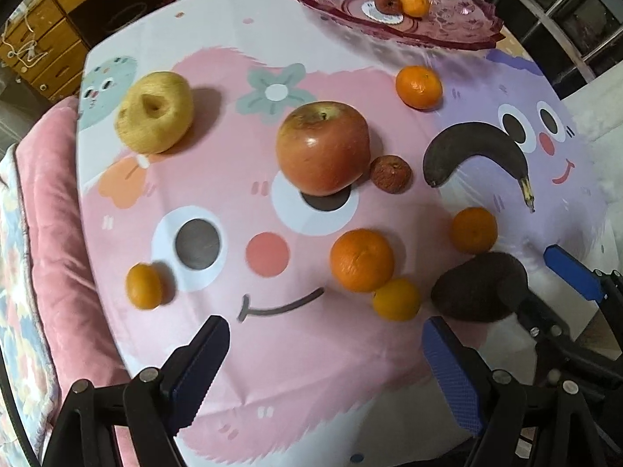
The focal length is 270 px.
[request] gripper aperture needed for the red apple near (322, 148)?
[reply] roughly 6.2 cm
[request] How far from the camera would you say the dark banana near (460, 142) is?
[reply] 20.2 cm from the camera.
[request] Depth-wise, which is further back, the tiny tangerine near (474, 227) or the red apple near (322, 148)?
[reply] The tiny tangerine is deeper.
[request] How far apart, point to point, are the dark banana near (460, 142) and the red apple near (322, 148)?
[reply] ~13.0 cm
